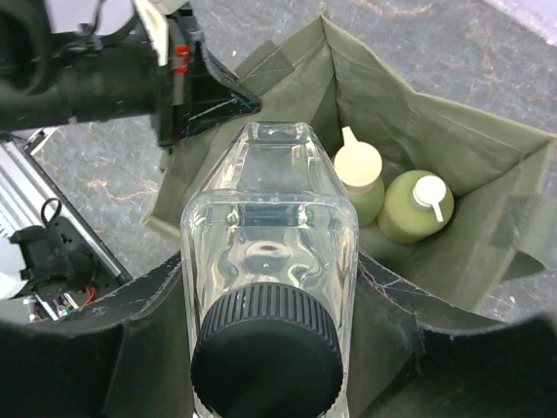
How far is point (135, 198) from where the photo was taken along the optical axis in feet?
2.02

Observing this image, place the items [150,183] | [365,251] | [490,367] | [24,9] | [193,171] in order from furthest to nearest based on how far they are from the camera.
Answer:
[150,183], [365,251], [193,171], [24,9], [490,367]

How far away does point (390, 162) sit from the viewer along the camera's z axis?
0.56m

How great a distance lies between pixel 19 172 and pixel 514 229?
2.417 ft

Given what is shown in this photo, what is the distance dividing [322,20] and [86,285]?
501 millimetres

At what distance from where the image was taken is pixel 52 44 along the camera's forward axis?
0.695 feet

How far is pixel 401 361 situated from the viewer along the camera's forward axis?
0.210 ft

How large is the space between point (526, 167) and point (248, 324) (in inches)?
11.05

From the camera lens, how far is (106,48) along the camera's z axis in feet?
0.77

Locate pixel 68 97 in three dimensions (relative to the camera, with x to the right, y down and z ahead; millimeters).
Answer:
(-133, -70, 237)

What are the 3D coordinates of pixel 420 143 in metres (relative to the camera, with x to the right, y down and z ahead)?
(0.157, -0.072, 0.419)

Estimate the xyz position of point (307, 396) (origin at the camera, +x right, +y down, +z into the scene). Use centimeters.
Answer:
(0.7, 4.3, 8.8)

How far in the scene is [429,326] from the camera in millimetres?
64

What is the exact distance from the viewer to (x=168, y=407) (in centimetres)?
8.2

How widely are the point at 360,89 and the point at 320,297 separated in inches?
12.02

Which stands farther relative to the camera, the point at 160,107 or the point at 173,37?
the point at 160,107

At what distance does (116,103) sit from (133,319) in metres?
0.22

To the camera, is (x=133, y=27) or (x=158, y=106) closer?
(x=133, y=27)

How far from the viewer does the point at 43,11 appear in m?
0.20

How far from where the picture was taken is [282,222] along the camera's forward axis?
99mm

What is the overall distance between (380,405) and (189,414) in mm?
54

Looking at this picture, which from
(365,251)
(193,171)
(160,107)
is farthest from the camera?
(365,251)

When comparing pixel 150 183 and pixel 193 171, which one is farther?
pixel 150 183
